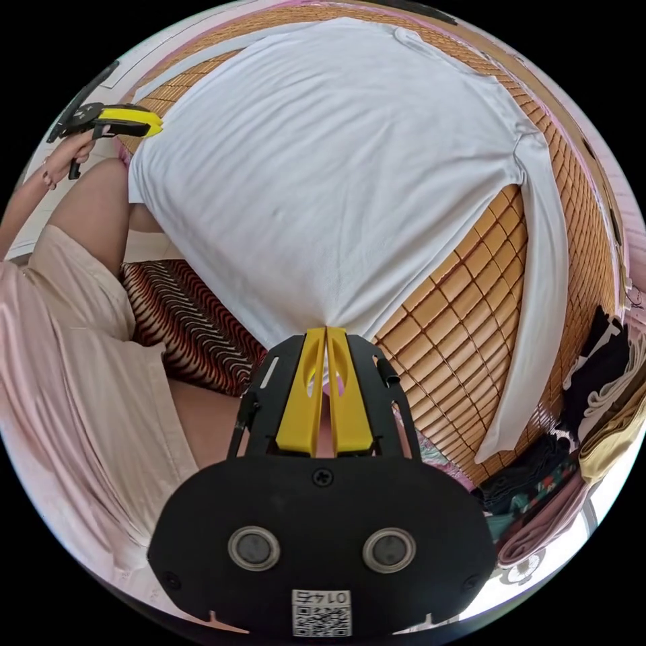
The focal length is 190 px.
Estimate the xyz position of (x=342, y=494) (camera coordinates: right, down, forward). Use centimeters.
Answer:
(0.5, 4.5, 3.9)

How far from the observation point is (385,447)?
0.055 metres

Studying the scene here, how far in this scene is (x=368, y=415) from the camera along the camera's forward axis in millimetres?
66

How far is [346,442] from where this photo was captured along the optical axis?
5.8cm

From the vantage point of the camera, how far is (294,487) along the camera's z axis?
41 millimetres

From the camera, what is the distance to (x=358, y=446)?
5.7cm

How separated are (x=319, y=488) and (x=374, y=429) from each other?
29 millimetres

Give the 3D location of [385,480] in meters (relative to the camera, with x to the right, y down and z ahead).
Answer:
(0.017, 0.043, 0.042)

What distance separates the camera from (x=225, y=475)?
1.63 inches

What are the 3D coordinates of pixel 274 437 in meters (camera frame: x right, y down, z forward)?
(-0.018, 0.039, 0.060)

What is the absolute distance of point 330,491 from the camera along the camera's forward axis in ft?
0.131

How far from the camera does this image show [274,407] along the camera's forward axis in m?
0.069

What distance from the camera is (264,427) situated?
0.061 metres
